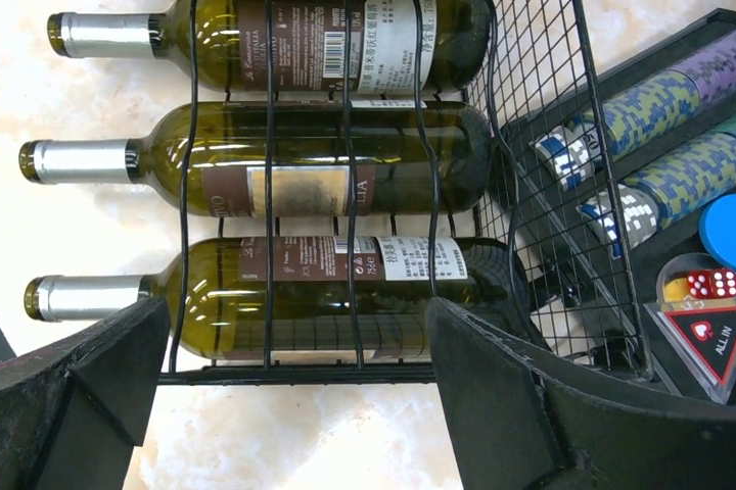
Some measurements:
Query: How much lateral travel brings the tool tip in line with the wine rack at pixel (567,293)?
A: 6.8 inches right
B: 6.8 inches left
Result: A
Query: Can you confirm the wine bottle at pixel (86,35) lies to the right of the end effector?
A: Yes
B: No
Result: B
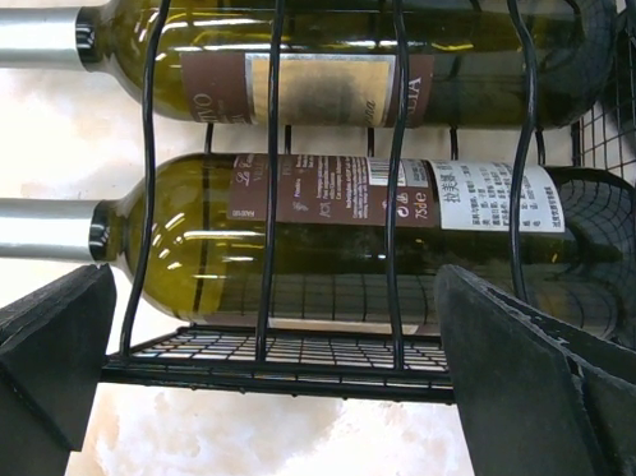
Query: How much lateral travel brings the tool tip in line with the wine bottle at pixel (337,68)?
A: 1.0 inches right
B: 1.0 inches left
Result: A
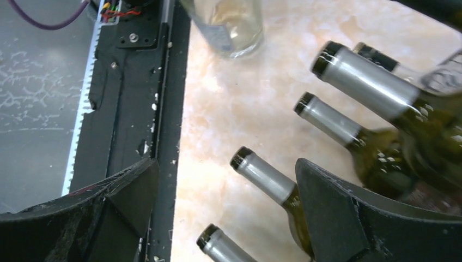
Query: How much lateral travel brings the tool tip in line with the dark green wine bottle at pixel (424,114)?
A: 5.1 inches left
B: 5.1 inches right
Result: B
